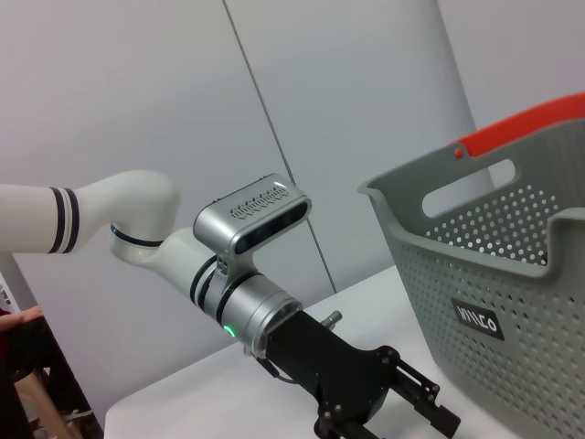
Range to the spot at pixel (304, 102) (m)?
0.836 m
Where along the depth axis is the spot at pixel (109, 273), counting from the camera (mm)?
792 mm
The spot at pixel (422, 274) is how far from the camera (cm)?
45.9 cm
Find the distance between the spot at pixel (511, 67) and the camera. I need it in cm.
75.0 cm
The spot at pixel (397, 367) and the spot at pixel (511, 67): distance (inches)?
19.0 in
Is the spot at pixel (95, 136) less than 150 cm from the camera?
yes
